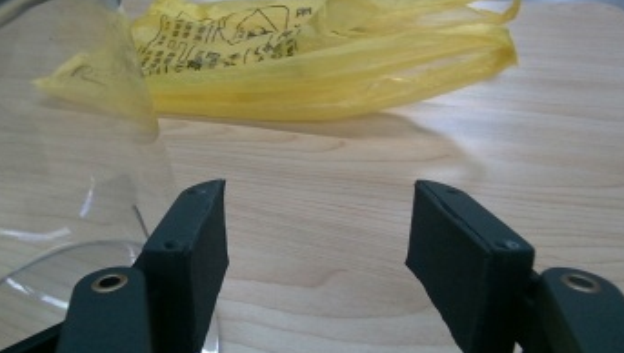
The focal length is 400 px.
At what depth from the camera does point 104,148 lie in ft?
0.899

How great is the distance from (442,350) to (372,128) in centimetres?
15.2

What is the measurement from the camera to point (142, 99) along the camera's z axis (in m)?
0.311

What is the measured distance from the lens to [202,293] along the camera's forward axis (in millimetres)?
79

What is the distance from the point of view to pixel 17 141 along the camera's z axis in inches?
11.30

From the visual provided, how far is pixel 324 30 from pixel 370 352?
211mm

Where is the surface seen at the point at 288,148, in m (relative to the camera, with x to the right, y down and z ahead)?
(-0.016, -0.019, 0.265)

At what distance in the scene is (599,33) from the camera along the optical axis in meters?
0.354

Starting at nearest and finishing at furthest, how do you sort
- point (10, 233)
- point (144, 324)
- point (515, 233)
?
point (144, 324) < point (515, 233) < point (10, 233)

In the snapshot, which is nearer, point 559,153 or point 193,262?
point 193,262

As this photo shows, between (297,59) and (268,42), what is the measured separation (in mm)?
72

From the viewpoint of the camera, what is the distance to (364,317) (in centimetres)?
17.9

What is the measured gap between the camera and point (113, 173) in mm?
255

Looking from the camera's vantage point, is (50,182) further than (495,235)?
Yes

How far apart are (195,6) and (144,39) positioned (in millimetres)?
75

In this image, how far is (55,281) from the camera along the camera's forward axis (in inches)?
7.75

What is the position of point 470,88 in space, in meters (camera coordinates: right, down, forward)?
(0.118, -0.066, 0.305)
